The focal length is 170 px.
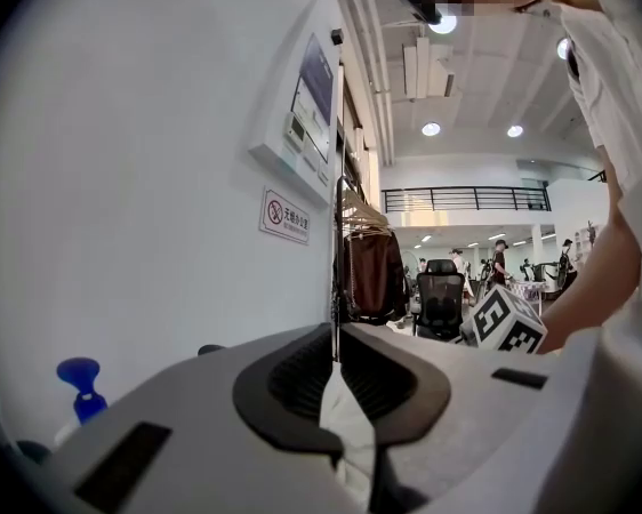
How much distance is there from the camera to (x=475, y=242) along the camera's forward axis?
4721 mm

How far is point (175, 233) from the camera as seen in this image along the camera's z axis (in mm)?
223

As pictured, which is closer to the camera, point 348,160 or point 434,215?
point 348,160

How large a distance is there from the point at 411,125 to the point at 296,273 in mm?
5948

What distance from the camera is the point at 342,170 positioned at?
1791 mm

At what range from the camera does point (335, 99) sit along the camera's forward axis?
75.3cm

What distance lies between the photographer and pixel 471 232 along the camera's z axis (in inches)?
171.81

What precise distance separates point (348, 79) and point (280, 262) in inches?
153.82

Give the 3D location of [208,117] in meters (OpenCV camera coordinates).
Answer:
(-0.219, -0.255, 0.232)

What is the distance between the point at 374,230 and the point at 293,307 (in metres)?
0.985

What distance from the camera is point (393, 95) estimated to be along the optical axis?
3037 millimetres

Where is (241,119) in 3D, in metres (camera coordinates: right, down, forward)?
(-0.188, -0.307, 0.304)

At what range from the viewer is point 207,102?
21.9cm

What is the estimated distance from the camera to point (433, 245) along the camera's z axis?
533.3 centimetres

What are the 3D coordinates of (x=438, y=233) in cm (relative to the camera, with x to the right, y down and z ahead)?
(386.3, -71.6, 490.9)

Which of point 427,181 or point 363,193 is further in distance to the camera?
point 427,181

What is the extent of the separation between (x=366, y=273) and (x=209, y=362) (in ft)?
4.396

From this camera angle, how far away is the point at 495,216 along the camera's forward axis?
375.7 cm

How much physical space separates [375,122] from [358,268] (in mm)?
4149

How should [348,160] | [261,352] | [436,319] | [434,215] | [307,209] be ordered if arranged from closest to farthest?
[261,352]
[307,209]
[436,319]
[348,160]
[434,215]

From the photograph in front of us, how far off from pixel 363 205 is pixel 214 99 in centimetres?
84.5

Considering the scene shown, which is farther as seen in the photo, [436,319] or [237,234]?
[436,319]

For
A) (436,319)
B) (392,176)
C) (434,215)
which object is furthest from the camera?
(392,176)
